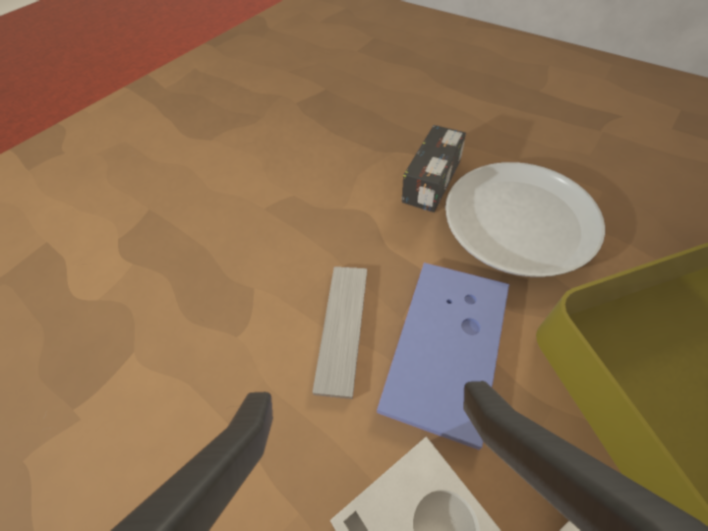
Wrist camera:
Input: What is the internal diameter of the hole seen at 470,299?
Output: ~11 millimetres
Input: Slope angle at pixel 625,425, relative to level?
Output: ~90 deg
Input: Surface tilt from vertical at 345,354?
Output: ~90 deg
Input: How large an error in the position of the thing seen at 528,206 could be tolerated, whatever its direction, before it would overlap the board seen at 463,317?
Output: ~10 millimetres
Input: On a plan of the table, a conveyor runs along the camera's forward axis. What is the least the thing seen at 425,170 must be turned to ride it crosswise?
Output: ~63 deg
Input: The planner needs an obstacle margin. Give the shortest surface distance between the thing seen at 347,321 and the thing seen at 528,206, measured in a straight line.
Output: ~92 millimetres
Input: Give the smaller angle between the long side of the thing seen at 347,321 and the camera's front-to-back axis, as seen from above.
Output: ~11 deg
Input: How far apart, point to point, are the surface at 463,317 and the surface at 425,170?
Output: ~156 millimetres
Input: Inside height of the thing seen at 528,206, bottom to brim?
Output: ~14 millimetres
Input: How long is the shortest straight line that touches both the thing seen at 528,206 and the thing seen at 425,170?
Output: ~8 millimetres
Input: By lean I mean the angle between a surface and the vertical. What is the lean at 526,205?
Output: ~90 deg
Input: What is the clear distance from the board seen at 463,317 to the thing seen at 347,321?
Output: ~22 millimetres
